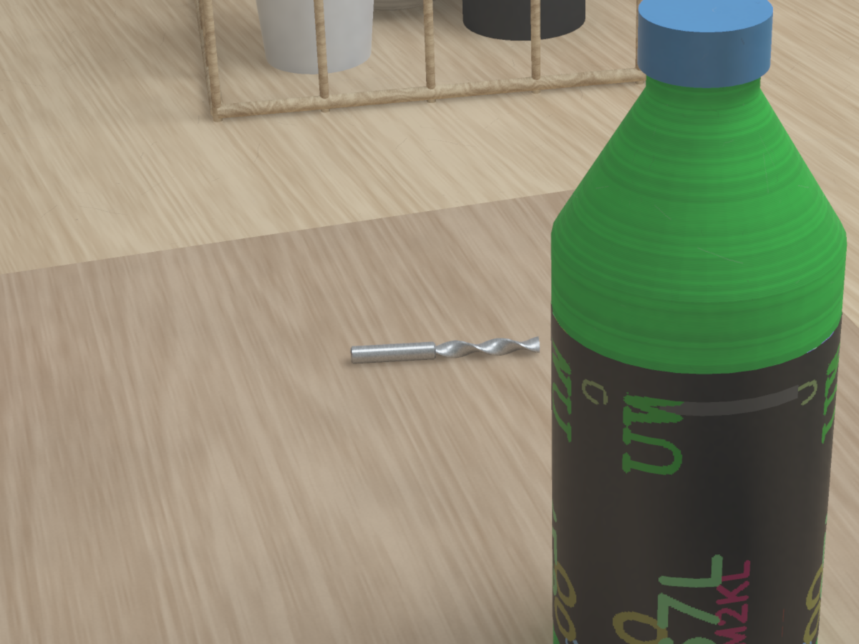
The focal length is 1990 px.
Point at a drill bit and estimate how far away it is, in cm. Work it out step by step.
Location: (439, 350)
Edges: (351, 355), (539, 344)
Size in the image = √((539 - 351)² + (355 - 344)²) = 188 px
True size ≈ 6.4 cm
Depth = focal length · true size / size in the image = 1990 · 6.4 / 188 = 67.7 cm
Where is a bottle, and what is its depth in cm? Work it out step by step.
Location: (694, 355)
Edges: (551, 322), (841, 322)
Size in the image = 841 - 551 = 290 px
True size ≈ 6.8 cm
Depth = focal length · true size / size in the image = 1990 · 6.8 / 290 = 46.7 cm
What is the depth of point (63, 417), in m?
0.659
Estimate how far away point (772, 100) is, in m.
0.875
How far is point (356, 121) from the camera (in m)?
0.871
